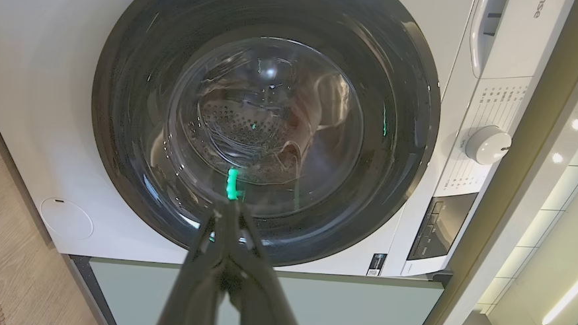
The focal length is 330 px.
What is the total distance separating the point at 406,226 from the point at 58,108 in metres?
0.59

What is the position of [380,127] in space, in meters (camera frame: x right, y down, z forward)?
(0.123, -0.047, 0.472)

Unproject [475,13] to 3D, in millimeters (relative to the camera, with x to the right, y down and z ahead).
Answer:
(207, -167, 397)

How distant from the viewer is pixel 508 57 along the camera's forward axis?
0.43m

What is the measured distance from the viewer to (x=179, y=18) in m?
0.37

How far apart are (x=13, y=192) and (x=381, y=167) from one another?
65.9cm

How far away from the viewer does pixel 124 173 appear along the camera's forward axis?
47.4 cm

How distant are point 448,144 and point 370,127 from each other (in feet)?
0.36

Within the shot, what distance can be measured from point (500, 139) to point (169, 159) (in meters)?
0.47

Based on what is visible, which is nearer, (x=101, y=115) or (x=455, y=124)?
(x=101, y=115)

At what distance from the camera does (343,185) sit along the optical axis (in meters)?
0.53

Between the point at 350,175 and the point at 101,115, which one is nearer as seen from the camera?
the point at 101,115

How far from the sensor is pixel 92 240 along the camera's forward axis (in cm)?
61.0

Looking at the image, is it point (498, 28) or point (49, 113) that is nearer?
point (498, 28)

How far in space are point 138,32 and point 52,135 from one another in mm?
255

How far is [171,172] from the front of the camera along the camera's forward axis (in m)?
0.50

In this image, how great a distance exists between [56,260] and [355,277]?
67.2 centimetres

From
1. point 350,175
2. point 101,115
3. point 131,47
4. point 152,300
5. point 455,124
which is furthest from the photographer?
point 152,300

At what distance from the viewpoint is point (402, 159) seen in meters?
0.48

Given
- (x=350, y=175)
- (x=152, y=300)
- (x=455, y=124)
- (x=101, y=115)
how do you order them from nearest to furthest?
1. (x=101, y=115)
2. (x=455, y=124)
3. (x=350, y=175)
4. (x=152, y=300)

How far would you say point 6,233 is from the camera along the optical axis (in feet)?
1.70

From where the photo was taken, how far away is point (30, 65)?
41.6cm

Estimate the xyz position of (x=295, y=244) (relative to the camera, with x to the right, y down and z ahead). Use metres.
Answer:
(0.010, 0.141, 0.562)
